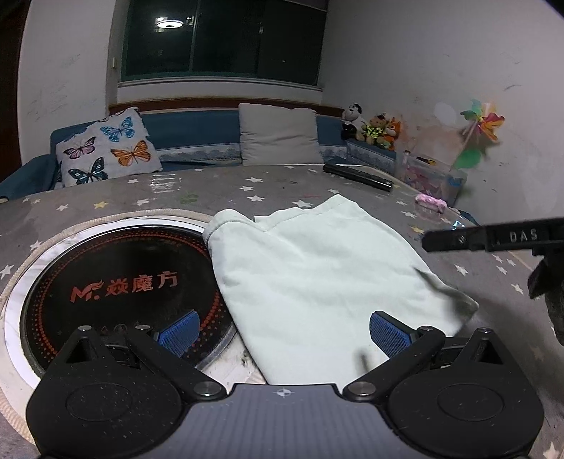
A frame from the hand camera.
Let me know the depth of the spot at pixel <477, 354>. 2.6 inches
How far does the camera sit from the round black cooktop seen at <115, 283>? 8.5 inches
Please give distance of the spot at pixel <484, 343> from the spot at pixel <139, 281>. 10.3 inches
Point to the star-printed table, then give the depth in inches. <247, 190>, 17.4 inches
